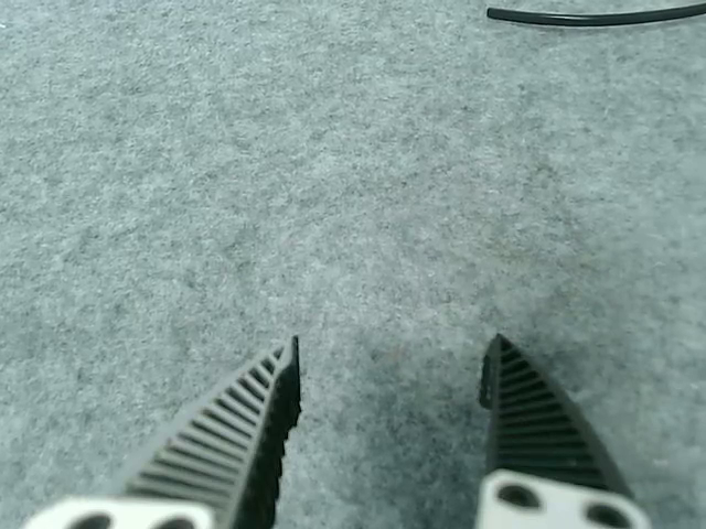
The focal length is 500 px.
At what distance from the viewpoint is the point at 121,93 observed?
27.5 centimetres

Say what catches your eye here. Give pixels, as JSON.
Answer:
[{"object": "single black cable", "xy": [595, 17]}]

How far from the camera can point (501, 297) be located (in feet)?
0.612

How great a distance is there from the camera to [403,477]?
6.30 inches

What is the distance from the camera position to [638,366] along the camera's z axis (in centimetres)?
16.8

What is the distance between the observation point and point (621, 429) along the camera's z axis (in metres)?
0.159

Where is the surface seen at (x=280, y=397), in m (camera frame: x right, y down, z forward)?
(-0.015, 0.029, 0.108)

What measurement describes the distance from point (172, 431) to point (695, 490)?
0.151m

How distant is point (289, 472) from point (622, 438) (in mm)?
107

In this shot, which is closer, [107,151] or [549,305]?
[549,305]

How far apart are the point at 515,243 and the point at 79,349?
178 mm

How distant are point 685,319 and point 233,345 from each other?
163mm

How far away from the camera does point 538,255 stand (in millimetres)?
193

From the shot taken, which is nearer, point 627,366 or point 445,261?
point 627,366

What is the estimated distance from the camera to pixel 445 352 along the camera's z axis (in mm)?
179

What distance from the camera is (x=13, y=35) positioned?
1.042 ft

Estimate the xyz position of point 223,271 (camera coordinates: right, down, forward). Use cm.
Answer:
(-5.3, 0.2, 20.8)

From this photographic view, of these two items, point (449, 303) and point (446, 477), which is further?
point (449, 303)
